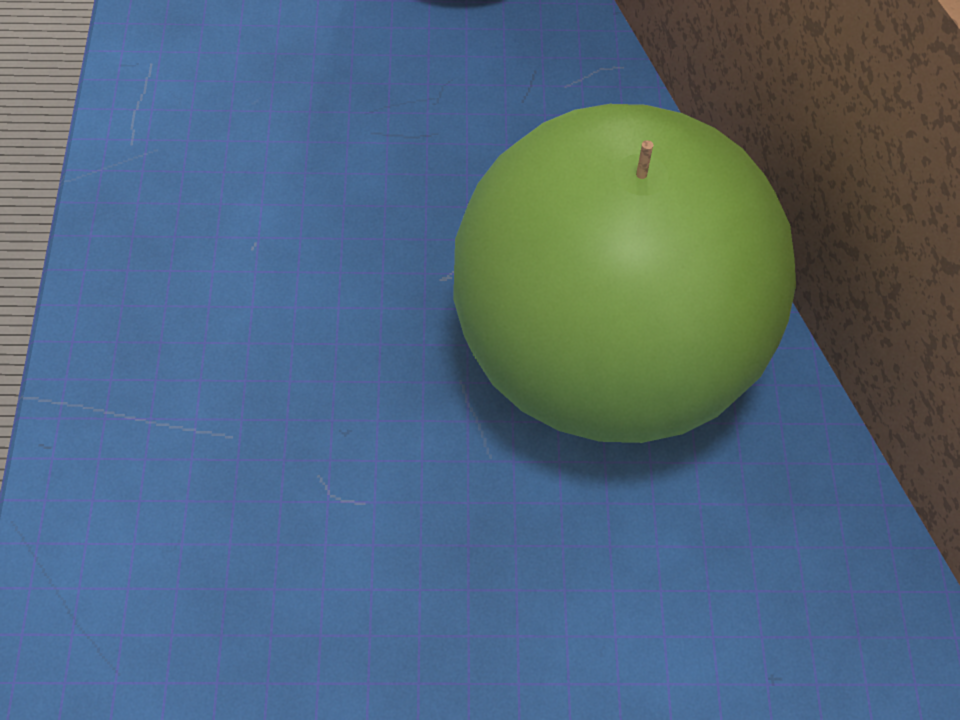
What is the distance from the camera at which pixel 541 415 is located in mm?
337

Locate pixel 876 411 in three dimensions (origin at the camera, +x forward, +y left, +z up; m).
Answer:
(0.363, -0.102, -0.013)

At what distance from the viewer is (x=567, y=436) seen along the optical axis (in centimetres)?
36.7

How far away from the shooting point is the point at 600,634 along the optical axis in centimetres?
33.9

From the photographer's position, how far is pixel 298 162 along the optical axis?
1.355ft

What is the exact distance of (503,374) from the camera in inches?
13.08

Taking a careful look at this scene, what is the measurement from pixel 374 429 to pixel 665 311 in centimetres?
9.4

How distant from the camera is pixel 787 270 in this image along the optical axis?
32.8cm

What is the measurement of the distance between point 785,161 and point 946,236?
7.1 centimetres

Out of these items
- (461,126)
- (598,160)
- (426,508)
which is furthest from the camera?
(461,126)

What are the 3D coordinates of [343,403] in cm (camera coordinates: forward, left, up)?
(37.1, 3.6, -1.1)

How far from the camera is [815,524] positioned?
0.356m

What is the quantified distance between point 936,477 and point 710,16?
140 mm

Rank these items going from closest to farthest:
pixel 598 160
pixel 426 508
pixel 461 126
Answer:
pixel 598 160 < pixel 426 508 < pixel 461 126

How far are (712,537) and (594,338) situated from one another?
0.239 ft

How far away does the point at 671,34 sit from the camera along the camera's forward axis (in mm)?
417

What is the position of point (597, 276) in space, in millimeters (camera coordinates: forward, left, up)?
(308, -26, 18)

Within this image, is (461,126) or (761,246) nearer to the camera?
(761,246)

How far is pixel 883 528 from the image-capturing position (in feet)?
1.167

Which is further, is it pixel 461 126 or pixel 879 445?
pixel 461 126

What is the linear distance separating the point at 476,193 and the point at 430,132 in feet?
0.287

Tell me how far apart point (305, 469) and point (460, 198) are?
0.318 feet

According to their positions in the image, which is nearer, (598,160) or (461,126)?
(598,160)
